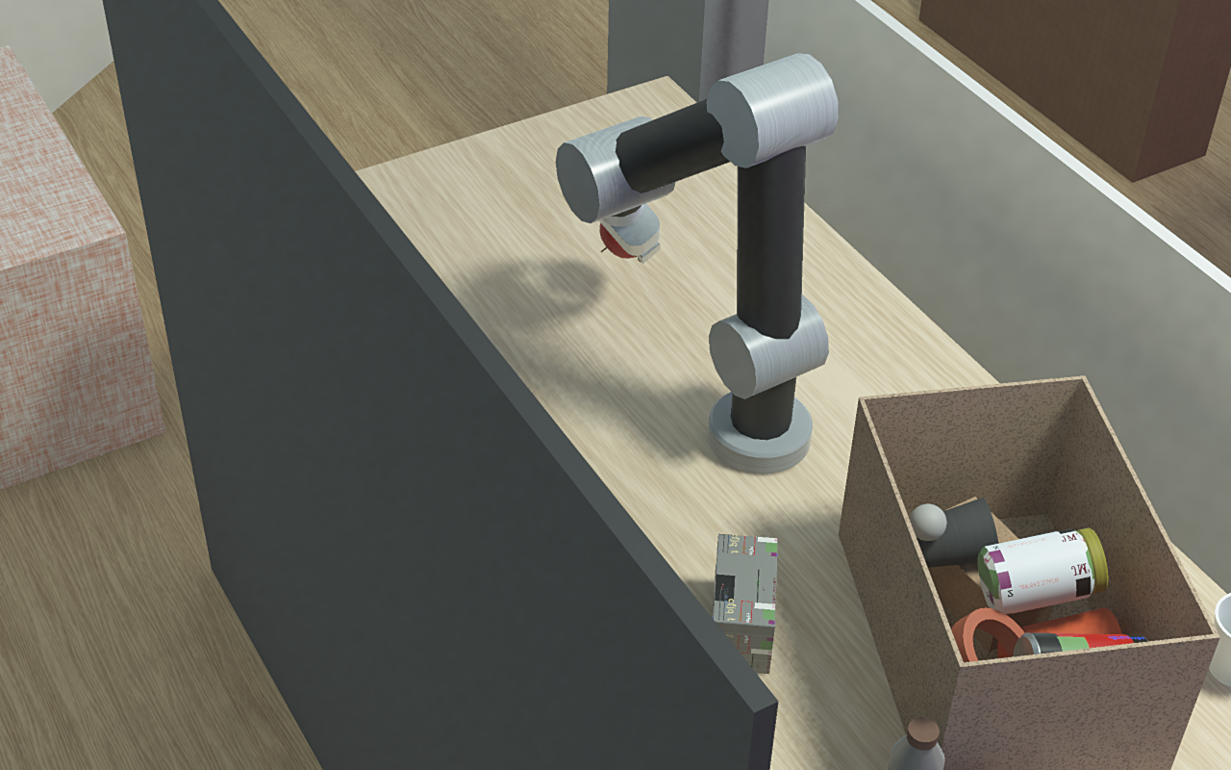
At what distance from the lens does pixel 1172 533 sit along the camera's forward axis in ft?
8.06

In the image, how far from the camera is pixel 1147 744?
1.86 m

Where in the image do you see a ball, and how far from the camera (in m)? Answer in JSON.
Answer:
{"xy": [928, 522], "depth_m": 1.949}

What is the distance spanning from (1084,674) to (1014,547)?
0.614 feet

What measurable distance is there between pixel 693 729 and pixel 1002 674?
1.664ft

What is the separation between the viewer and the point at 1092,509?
204.0 cm

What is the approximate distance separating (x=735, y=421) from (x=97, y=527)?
1.36 meters

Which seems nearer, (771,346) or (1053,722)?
(1053,722)

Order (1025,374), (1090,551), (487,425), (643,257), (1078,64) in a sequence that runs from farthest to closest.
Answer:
1. (1078,64)
2. (1025,374)
3. (643,257)
4. (1090,551)
5. (487,425)

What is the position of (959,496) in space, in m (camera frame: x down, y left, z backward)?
(0.130, -0.401, -2.133)

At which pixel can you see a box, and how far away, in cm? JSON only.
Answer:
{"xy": [746, 596], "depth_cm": 197.3}

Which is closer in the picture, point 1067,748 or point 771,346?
point 1067,748

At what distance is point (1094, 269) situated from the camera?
7.928 feet

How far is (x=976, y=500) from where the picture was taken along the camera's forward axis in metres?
2.01

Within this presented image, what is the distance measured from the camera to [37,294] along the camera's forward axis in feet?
9.68

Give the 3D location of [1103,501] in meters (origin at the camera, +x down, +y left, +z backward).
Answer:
(0.128, -0.535, -2.005)

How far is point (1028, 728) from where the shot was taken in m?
1.81

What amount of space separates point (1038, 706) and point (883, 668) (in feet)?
0.81

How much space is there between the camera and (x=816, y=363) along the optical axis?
215.7 cm
